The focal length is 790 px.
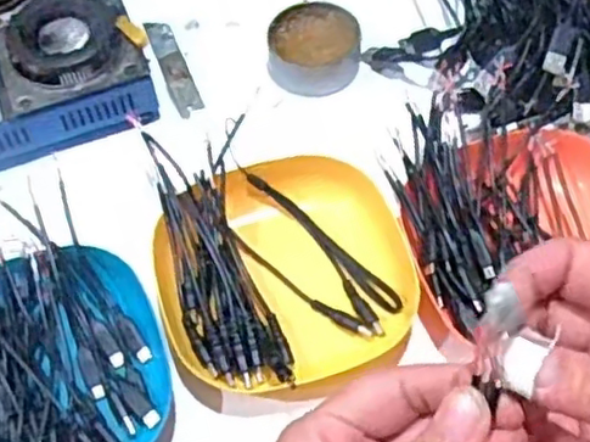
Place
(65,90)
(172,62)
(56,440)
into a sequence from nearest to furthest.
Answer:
(56,440)
(65,90)
(172,62)

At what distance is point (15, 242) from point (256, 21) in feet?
0.816

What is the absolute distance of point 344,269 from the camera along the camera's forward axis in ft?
1.509

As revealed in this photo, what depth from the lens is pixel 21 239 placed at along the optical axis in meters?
0.446

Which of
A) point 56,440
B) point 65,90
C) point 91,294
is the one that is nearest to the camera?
point 56,440

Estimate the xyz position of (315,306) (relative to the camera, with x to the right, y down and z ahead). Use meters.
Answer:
(0.012, 0.048, 0.449)

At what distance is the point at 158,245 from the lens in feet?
1.470

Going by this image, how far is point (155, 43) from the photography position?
1.871ft

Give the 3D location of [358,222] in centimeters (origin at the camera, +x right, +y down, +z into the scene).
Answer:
(3.7, 0.1, 46.4)

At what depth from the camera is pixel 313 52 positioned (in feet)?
1.764

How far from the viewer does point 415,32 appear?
54.6 cm

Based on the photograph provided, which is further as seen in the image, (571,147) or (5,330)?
(571,147)

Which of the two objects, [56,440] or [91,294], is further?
[91,294]

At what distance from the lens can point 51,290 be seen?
44.1 centimetres

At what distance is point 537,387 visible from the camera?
247mm

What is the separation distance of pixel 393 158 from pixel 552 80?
0.377ft

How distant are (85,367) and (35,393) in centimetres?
3.0

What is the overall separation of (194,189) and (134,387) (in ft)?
0.391

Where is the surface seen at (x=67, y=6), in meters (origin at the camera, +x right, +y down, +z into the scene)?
(-0.146, -0.137, 0.506)

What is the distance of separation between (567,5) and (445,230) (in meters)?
0.176

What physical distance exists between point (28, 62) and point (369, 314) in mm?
264

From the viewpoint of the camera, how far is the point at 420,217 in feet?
1.499

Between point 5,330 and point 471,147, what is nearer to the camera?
point 5,330
